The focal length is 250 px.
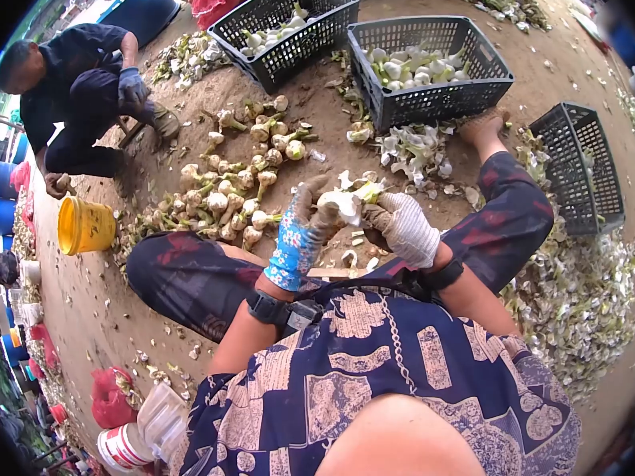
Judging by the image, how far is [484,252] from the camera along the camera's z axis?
1.207 ft

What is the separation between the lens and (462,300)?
11.26 inches

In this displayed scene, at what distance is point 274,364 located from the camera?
0.736 feet

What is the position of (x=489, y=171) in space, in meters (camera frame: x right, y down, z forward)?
(0.416, -0.163, 0.474)

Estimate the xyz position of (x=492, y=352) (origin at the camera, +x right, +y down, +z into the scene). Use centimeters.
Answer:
(18.7, 12.3, 19.2)

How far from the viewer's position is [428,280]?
308mm

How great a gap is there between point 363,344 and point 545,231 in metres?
0.403

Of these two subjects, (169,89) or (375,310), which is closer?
(375,310)

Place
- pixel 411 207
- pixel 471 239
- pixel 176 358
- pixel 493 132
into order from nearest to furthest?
pixel 411 207 → pixel 471 239 → pixel 493 132 → pixel 176 358

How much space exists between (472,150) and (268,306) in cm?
73.9

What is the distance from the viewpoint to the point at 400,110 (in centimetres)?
58.3

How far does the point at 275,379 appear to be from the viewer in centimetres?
20.3

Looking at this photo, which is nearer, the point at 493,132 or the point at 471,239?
the point at 471,239

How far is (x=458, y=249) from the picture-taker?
404mm

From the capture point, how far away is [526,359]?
0.550 feet

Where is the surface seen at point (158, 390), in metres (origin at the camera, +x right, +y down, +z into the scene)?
(-0.727, 0.688, 0.781)

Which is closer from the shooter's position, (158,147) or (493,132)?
(493,132)

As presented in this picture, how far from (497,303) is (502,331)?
4.4 centimetres

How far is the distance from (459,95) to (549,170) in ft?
1.391

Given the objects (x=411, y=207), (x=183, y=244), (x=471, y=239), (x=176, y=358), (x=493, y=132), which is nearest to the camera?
(x=411, y=207)

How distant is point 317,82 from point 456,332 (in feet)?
2.708

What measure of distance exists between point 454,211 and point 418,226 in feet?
1.544

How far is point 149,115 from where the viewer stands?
663mm
